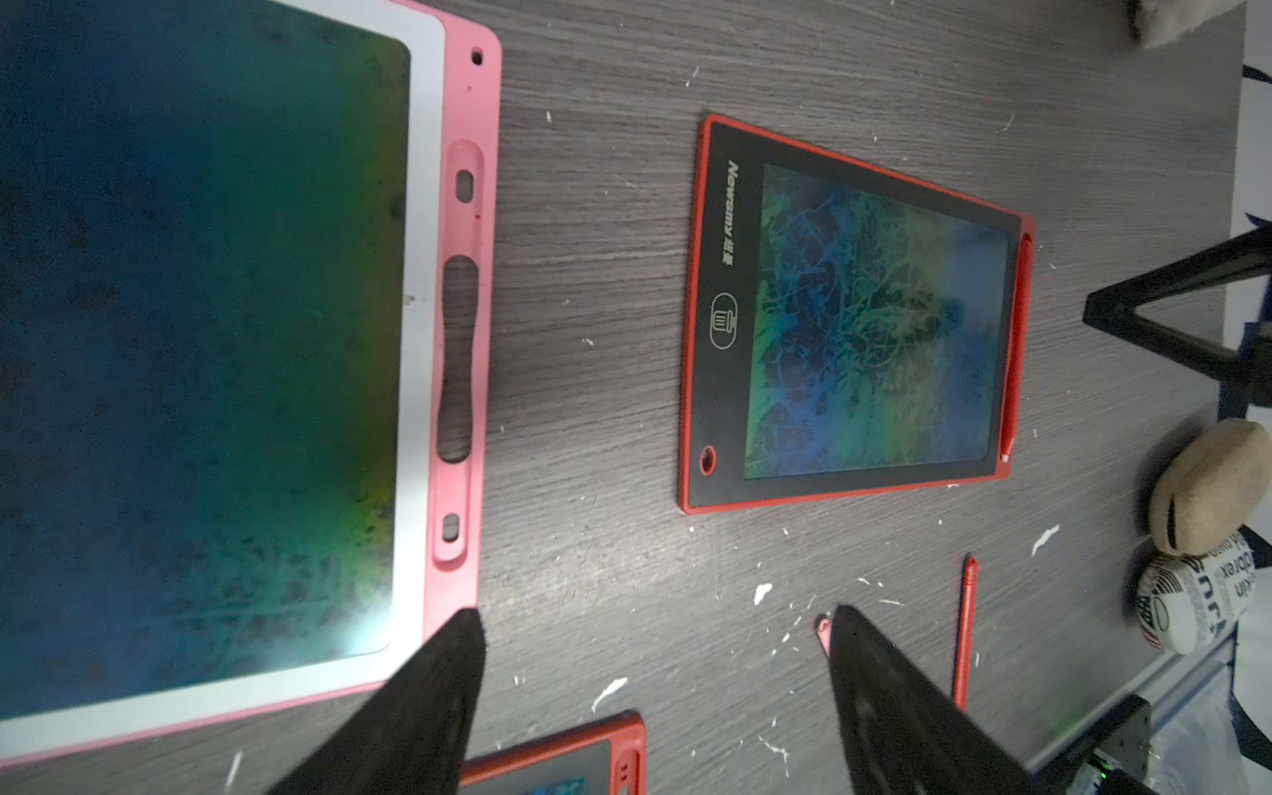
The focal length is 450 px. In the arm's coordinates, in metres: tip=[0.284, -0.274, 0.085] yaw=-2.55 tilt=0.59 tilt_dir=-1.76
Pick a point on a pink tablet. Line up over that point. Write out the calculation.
Pink tablet: pixel (420, 344)
Where the gripper would land: (559, 529)
Gap right in the image ≈ -0.041 m
Gap up in the image ≈ 0.060 m
Image right, in the arm's axes = (cos(yaw), sin(yaw)) = (cos(-2.55), sin(-2.55)) = (-0.830, -0.558)
Image up, in the arm's axes = (-sin(yaw), cos(yaw)) = (0.558, -0.830)
Move = gap right * image right + gap up * image up = -0.041 * (-0.830, -0.558) + 0.060 * (0.558, -0.830) = (0.068, -0.027) m
Target = tip + move = (0.284, -0.274) + (0.068, -0.027) = (0.352, -0.301) m
Distance to move = sqrt(0.068^2 + (-0.027)^2) = 0.073 m
Lined up already (within 0.02 m)? 0.073 >= 0.02, so no
